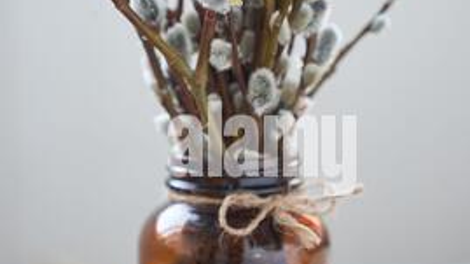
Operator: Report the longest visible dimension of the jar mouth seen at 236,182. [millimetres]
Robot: Approximately 50 millimeters.
